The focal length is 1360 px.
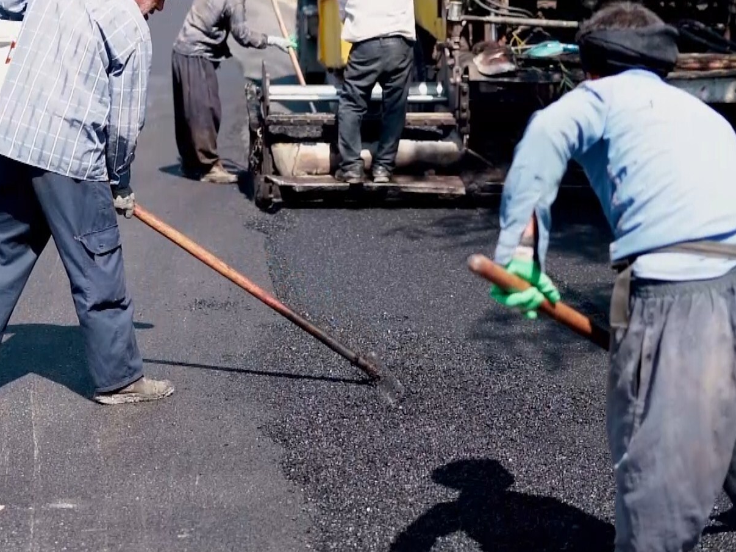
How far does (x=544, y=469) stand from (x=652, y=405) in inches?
53.4

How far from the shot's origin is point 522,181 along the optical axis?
3248 mm

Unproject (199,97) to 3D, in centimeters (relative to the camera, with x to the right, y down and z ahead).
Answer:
(-125, -132, 1002)

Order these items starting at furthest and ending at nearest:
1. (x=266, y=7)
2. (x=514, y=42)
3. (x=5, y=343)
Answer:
(x=266, y=7) > (x=514, y=42) > (x=5, y=343)

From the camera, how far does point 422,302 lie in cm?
663

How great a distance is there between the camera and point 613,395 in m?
3.35

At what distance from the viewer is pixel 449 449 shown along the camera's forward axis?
15.4ft

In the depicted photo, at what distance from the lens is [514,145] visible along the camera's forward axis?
380 inches

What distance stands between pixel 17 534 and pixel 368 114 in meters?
5.83

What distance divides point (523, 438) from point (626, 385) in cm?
155

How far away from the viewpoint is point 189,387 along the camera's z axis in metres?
5.39

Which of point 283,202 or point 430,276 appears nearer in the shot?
point 430,276

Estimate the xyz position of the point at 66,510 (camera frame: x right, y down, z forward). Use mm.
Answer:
(-932, 727, 4172)

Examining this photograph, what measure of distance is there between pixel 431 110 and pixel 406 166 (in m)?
0.89

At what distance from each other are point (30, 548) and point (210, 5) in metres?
6.65

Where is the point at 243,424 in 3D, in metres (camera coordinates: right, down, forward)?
(-0.45, 0.54, 4.96)

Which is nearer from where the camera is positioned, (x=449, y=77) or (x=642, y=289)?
(x=642, y=289)

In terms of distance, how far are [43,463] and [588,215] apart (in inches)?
191

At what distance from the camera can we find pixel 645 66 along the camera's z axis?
3.32 metres

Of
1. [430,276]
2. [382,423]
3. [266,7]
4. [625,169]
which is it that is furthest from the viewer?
[266,7]

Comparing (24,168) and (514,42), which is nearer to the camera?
(24,168)

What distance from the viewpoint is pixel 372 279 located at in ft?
23.1

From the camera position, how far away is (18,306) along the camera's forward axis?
653cm
